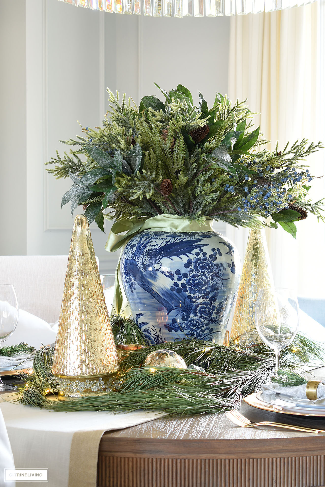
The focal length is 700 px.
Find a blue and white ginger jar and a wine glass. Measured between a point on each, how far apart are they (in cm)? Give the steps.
Blue and white ginger jar: pixel (180, 284), depth: about 164.8 cm
Wine glass: pixel (277, 318), depth: about 148.9 cm
Difference in the image plane: about 21.0 cm
Depth difference = 164.8 - 148.9 = 15.9 cm
Distance = sqrt(difference in the image plane^2 + depth difference^2) = sqrt(21.0^2 + 15.9^2) = 26.3 cm
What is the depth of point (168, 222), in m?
1.715
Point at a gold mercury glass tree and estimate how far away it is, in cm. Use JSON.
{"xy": [84, 323], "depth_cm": 146.5}
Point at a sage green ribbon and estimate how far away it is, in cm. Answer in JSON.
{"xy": [138, 227], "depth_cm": 178.6}
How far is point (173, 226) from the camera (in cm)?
170.9
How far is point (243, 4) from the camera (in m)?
2.026
